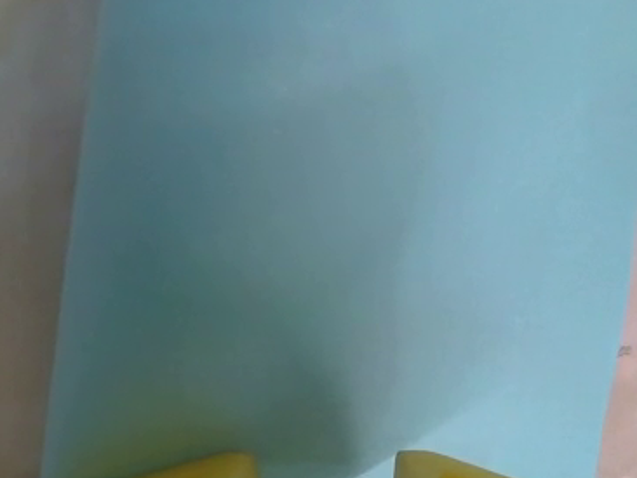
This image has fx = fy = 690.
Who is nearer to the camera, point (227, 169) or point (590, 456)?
Point (227, 169) is closer.
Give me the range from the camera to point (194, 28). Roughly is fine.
Somewhere near 0.07 meters.
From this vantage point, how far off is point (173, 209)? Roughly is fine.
It's 0.08 meters away.
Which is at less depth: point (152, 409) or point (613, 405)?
Point (152, 409) is in front.
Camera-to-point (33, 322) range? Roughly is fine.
Point (33, 322) sits about 0.07 meters away.
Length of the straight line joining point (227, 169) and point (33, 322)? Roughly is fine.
They're about 0.03 meters apart.
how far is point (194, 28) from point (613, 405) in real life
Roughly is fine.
roughly 0.10 meters
